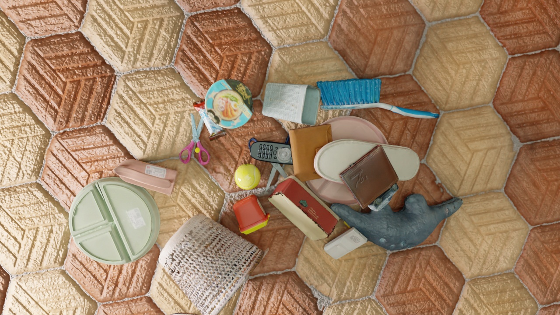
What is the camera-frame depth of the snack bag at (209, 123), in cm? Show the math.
Opposite edges: (200, 100), (218, 137)
True size across the line of sight ≈ 10.2 cm
Size in pixels = √((218 - 200)² + (137 - 100)²) = 41 px
Focal length ≈ 400 px
Distance from the camera = focal length × true size / size in pixels = 400 × 10.2 / 41 = 99.5 cm
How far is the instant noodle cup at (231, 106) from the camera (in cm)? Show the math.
Opposite edges: (228, 79), (228, 128)
True size across the line of sight ≈ 11.7 cm
Size in pixels = 128 - 79 = 49 px
Distance from the camera = focal length × true size / size in pixels = 400 × 11.7 / 49 = 95.5 cm
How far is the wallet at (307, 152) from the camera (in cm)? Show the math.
Opposite edges: (310, 126), (310, 180)
True size across the line of sight ≈ 13.2 cm
Size in pixels = 180 - 126 = 54 px
Distance from the camera = focal length × true size / size in pixels = 400 × 13.2 / 54 = 97.8 cm
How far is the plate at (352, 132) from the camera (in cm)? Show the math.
Opposite edges: (363, 118), (321, 199)
True size across the line of sight ≈ 23.1 cm
Size in pixels = √((363 - 321)² + (199 - 118)²) = 91 px
Distance from the camera = focal length × true size / size in pixels = 400 × 23.1 / 91 = 101.5 cm
